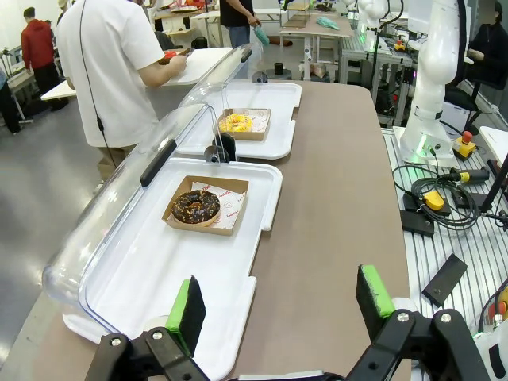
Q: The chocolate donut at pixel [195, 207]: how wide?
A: 9.1 cm
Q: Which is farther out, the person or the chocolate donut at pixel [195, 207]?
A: The person
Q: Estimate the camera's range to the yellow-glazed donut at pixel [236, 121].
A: 76.6 cm
